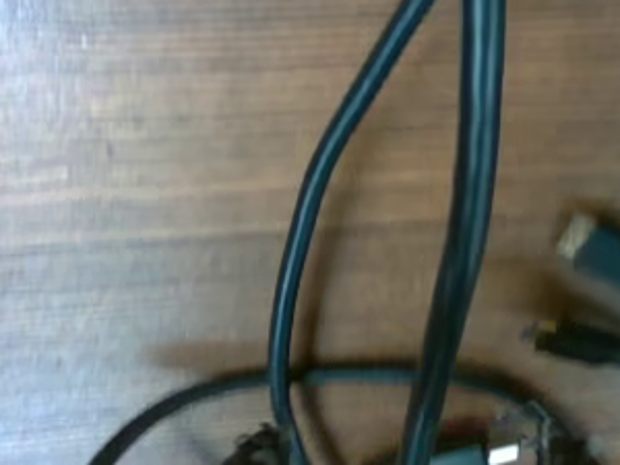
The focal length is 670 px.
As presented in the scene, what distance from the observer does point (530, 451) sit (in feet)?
0.679

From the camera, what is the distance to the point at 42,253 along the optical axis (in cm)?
18.9

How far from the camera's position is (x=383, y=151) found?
0.174 meters

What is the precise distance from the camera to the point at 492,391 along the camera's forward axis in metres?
0.197

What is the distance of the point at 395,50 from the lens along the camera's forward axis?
0.532ft

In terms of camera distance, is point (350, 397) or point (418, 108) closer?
point (418, 108)

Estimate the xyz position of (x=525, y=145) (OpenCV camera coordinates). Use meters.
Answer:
(0.057, -0.023, 0.172)

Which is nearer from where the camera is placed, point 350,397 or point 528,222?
point 528,222

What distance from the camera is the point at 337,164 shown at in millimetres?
176

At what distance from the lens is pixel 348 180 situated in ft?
0.583

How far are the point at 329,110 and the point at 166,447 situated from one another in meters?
0.113

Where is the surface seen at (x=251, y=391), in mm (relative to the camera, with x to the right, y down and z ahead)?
(-17, 47, 203)

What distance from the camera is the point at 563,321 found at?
190mm

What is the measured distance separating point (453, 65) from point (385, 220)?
4.5cm

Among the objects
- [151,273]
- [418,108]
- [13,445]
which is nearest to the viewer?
[418,108]

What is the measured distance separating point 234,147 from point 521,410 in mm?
117

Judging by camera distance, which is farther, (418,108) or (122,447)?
(122,447)

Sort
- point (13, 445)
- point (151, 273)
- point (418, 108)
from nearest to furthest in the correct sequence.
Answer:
point (418, 108) < point (151, 273) < point (13, 445)

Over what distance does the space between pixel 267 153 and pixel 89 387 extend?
0.087m

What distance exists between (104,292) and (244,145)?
0.186ft

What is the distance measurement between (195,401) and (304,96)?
0.310 feet

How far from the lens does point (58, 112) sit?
0.575 ft

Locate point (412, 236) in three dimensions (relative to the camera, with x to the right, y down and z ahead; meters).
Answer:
(0.028, 0.001, 0.182)
